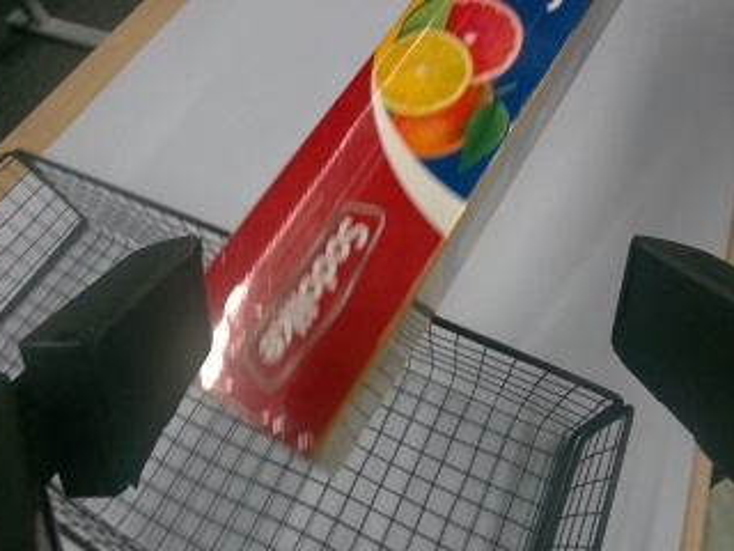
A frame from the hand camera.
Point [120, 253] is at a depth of 35.7 cm.
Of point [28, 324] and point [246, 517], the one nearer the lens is point [246, 517].
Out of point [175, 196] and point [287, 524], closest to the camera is point [287, 524].
